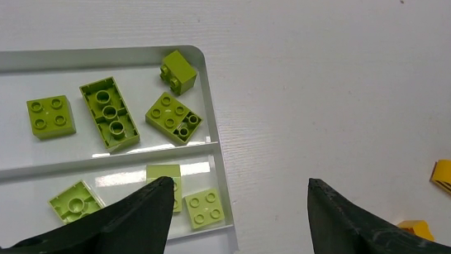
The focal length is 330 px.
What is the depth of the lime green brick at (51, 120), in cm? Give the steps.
Physical size ≈ 3.6 cm
Opposite edges: (47, 98), (55, 137)
Size in pixels = sqrt((55 - 47)^2 + (137 - 98)^2) = 40 px
Depth = focal length * physical size / size in pixels = 330 * 3.6 / 40 = 29.7 cm
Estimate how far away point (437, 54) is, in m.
0.48
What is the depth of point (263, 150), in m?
0.36
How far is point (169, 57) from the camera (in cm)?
31.9
